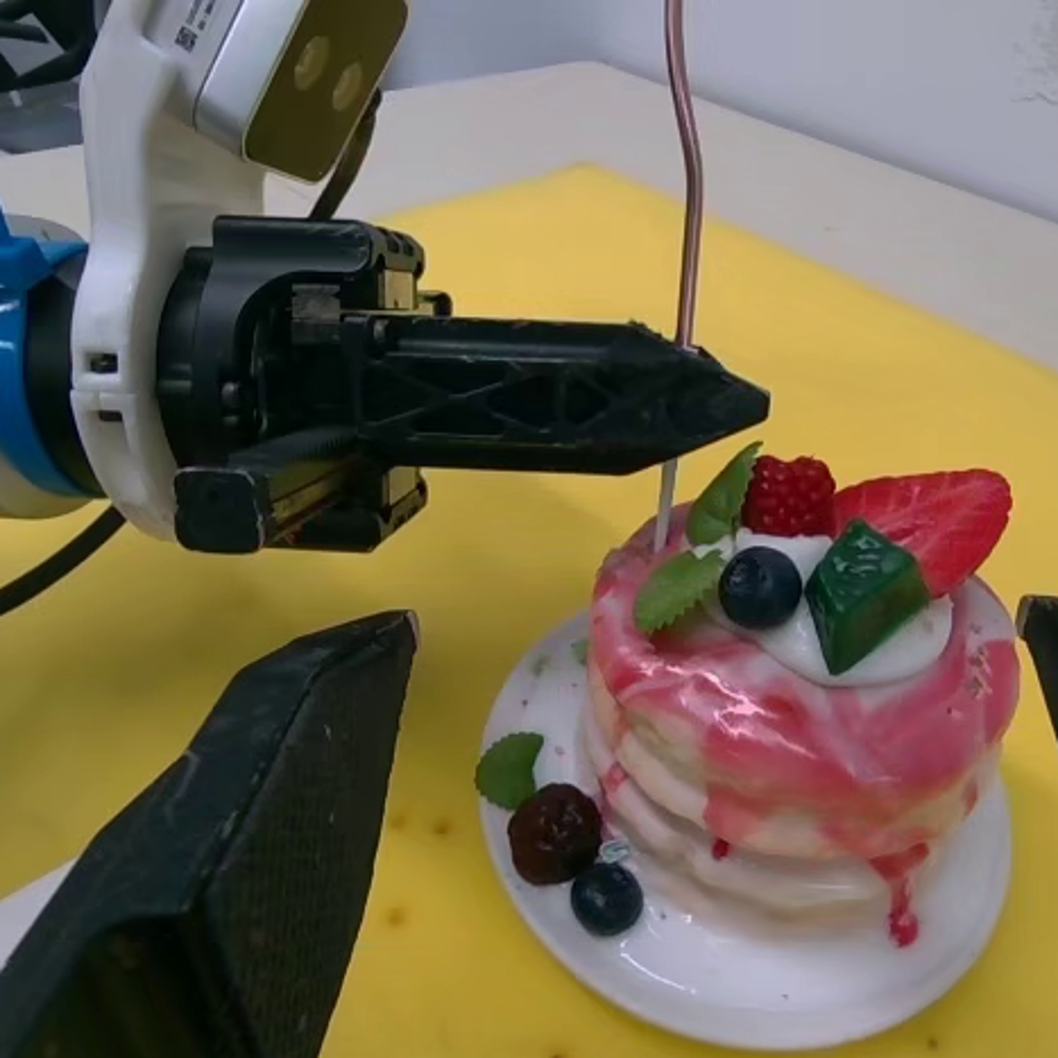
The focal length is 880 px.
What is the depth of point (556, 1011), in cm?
17.6
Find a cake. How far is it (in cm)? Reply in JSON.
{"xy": [807, 667], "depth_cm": 15.3}
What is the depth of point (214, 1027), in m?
0.061
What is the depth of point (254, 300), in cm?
15.1
